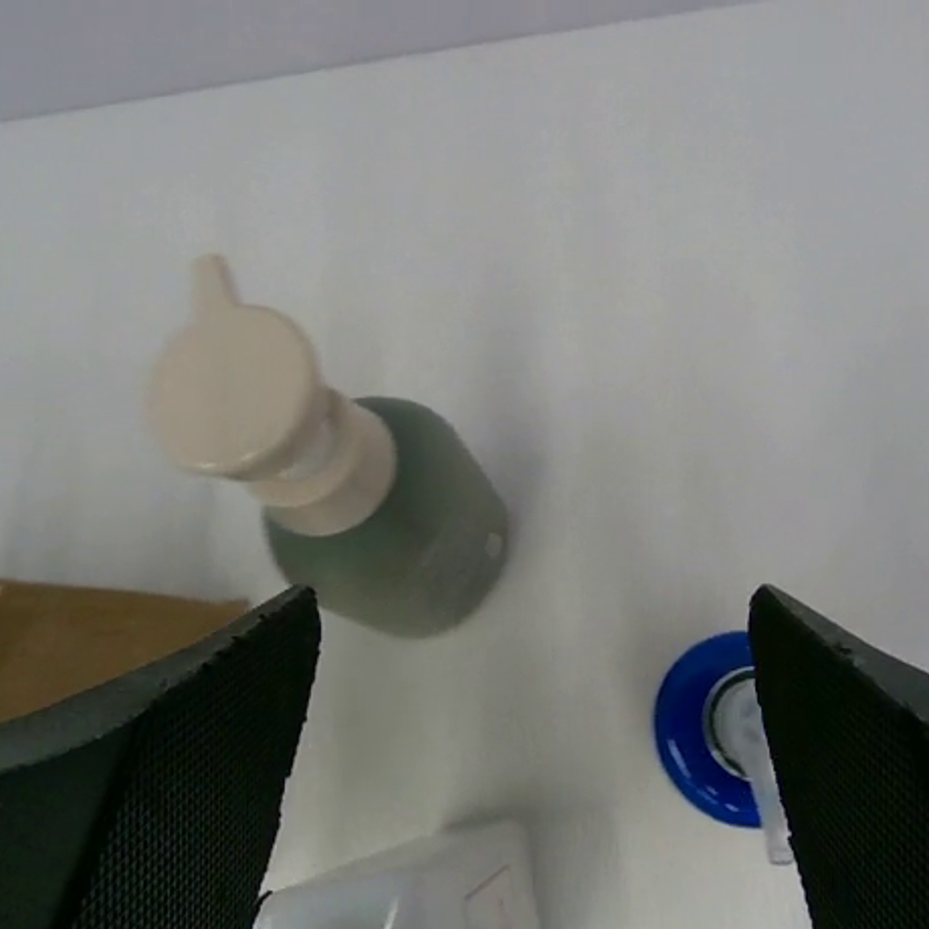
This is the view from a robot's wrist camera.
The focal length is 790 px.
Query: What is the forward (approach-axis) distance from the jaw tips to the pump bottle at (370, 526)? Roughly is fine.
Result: ~8 centimeters.
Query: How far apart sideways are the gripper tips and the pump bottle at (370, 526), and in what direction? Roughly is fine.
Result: 6 centimeters left.
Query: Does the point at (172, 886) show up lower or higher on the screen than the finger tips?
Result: Lower.
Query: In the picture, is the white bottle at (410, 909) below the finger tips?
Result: Yes.
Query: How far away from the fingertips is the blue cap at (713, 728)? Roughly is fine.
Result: ~9 centimeters.
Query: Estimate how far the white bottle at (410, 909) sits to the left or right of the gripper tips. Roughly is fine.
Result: 3 centimeters left.
